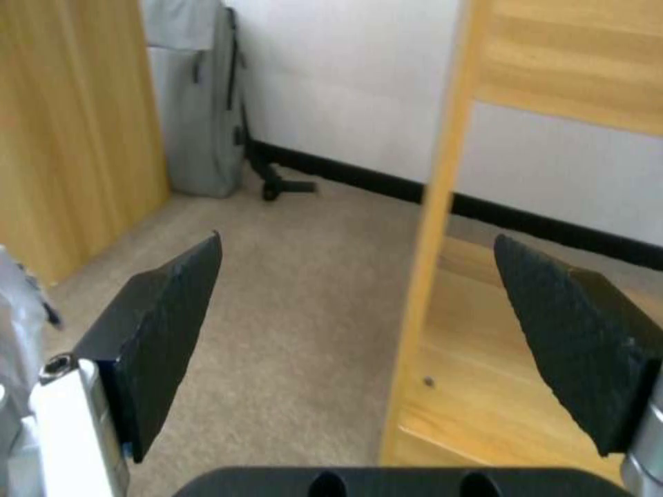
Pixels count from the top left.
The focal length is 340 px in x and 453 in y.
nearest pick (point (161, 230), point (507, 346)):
Point (507, 346).
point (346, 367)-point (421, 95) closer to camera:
Point (346, 367).
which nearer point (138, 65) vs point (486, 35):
Point (486, 35).
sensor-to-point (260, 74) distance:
98.9 centimetres.
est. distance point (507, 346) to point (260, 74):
84.2 centimetres.
